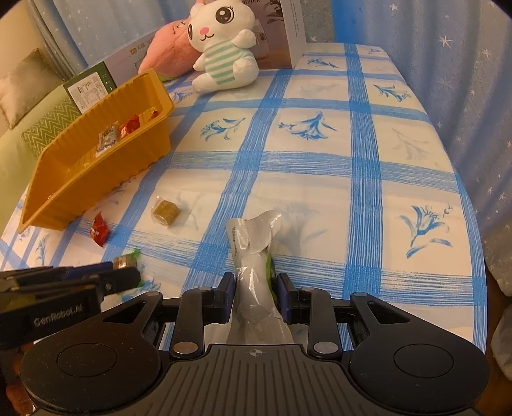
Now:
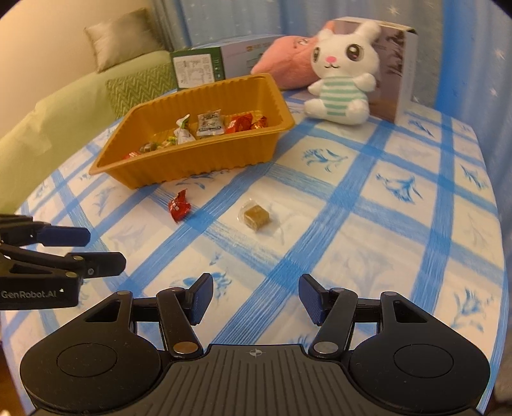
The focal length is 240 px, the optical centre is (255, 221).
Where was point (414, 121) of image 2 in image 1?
[314, 60]
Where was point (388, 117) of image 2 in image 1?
[285, 65]
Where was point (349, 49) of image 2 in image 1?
[219, 13]
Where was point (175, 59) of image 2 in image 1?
[69, 89]
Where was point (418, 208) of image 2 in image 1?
[333, 141]
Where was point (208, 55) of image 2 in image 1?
[95, 73]
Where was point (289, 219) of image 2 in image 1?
[198, 202]
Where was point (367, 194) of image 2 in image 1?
[272, 147]
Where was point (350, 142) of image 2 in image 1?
[247, 103]
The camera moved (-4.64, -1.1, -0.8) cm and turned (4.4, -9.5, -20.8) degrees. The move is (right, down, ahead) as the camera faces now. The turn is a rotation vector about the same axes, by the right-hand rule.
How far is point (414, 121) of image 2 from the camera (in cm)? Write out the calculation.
Same point in image 1: (314, 60)
Lens distortion: too large to triangulate
Depth by eye ≈ 36.6 cm
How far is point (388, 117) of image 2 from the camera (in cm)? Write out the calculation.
Same point in image 1: (285, 65)
Lens distortion: too large to triangulate
Depth by eye ≈ 36.1 cm
